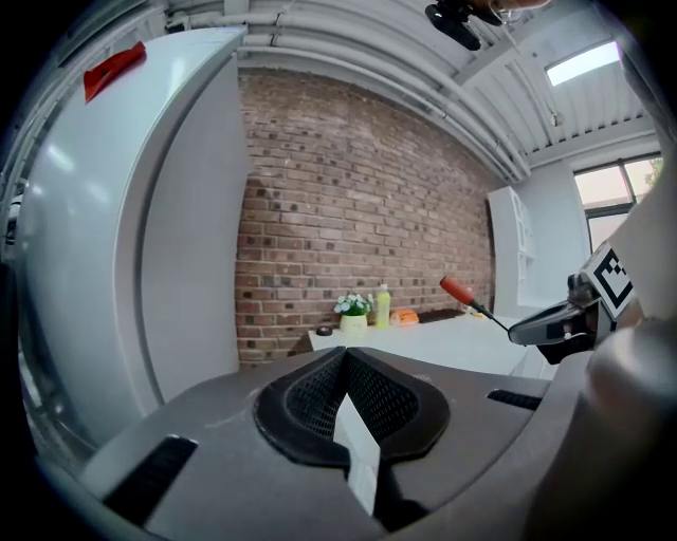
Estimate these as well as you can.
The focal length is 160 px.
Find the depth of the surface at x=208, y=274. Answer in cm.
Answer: Roughly 33.6 centimeters.
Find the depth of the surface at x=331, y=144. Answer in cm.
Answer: Roughly 77.2 centimeters.
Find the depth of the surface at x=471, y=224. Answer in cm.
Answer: Roughly 117.9 centimeters.
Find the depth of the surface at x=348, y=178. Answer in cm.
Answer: Roughly 80.2 centimeters.
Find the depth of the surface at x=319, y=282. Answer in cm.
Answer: Roughly 74.7 centimeters.
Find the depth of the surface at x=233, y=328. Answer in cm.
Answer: Roughly 53.2 centimeters.
